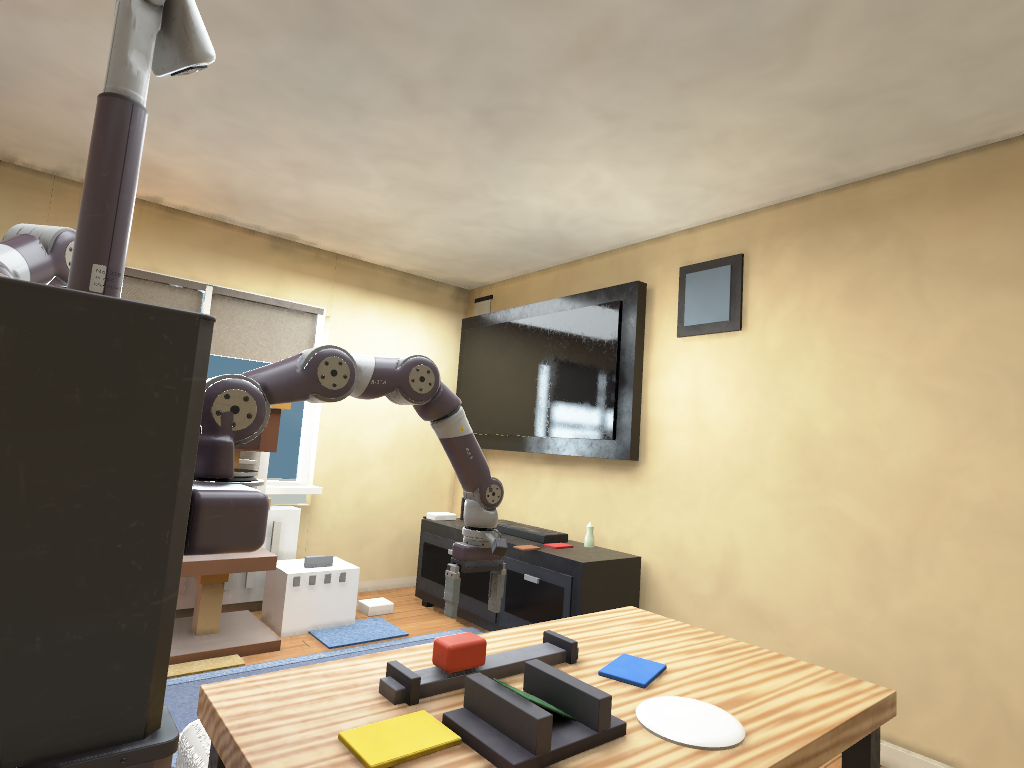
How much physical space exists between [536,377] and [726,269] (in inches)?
61.84

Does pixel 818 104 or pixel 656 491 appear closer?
pixel 818 104

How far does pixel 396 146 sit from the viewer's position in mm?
2905

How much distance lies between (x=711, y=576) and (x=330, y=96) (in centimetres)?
309.7

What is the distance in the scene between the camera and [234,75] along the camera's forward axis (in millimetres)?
2414

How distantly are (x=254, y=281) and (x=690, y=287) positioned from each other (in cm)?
307.0

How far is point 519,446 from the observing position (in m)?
4.467

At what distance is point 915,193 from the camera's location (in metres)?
2.714

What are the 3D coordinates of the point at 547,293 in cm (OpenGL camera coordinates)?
(28.3, 72.2, -463.4)

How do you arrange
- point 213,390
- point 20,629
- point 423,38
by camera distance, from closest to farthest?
point 20,629, point 213,390, point 423,38

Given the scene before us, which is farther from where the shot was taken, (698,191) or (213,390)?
(698,191)

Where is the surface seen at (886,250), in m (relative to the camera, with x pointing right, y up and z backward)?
(1.791, 0.639, -2.779)

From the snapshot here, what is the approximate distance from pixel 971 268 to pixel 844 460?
99.4cm

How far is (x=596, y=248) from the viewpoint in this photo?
4.150 meters

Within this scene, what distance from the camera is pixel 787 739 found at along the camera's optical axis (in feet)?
3.171

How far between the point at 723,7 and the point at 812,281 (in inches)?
63.45

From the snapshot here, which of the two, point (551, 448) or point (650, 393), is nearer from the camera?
point (650, 393)

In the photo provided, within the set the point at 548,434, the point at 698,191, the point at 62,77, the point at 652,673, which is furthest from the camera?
the point at 548,434

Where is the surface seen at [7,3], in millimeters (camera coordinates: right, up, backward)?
(-1809, 1364, -2083)

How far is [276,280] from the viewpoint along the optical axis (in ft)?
14.325

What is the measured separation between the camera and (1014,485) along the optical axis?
2.317 metres

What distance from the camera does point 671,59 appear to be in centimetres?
212.9

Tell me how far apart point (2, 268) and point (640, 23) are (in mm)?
1947
